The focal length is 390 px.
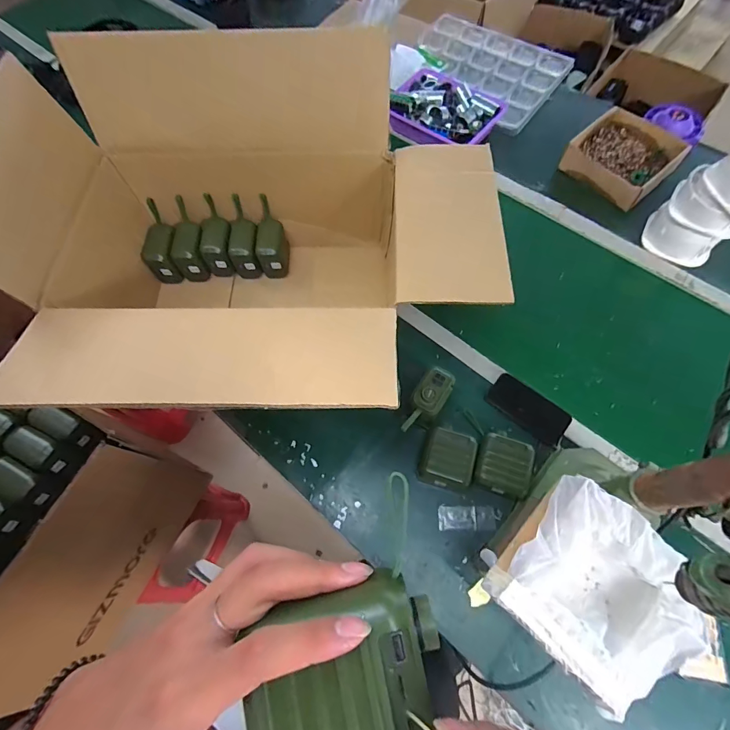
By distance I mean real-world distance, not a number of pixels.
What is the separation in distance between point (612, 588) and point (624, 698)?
0.324 ft

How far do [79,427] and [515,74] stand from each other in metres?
1.397

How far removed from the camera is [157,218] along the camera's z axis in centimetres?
80.8

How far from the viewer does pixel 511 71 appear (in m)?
1.118

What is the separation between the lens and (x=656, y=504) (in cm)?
46.7

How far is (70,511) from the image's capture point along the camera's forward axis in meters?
0.617

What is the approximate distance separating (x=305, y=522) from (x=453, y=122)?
1.410 meters

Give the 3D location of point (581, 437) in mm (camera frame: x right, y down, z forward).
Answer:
(394, 132, 702)

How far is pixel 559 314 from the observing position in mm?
819

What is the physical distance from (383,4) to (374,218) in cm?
67.2

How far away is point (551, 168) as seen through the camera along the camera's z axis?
998 mm

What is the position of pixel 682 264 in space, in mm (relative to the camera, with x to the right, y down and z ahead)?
(703, -223, 856)

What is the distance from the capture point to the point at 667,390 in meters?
0.732

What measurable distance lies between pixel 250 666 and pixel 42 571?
2.281ft

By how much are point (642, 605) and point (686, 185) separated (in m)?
0.798

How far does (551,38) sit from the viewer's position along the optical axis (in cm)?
186.0

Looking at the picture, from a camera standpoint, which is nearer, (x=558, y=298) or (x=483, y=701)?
(x=558, y=298)

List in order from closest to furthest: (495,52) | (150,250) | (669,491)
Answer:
(669,491), (150,250), (495,52)

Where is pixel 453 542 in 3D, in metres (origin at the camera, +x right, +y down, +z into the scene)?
(0.149, 0.297, 0.647)

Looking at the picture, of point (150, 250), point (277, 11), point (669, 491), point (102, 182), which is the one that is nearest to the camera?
point (669, 491)

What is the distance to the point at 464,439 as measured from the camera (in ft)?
2.156

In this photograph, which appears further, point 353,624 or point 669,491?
point 669,491

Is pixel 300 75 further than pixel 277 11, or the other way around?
pixel 277 11
